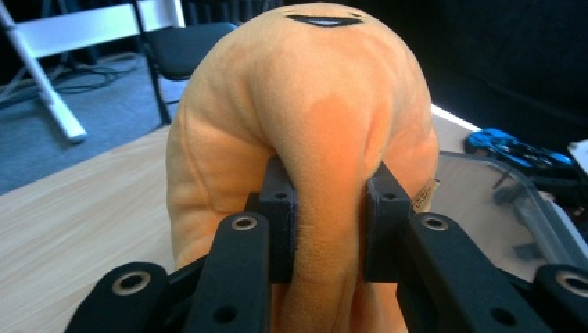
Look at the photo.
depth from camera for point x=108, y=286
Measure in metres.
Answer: Roughly 0.056 metres
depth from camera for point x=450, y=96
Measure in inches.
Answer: Roughly 51.1 inches
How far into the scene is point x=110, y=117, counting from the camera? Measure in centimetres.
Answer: Roughly 151.6 centimetres
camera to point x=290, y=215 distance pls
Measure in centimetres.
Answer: Roughly 7.6 centimetres
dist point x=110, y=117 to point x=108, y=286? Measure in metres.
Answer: Roughly 1.735 metres
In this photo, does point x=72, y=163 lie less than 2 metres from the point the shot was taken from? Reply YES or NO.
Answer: YES
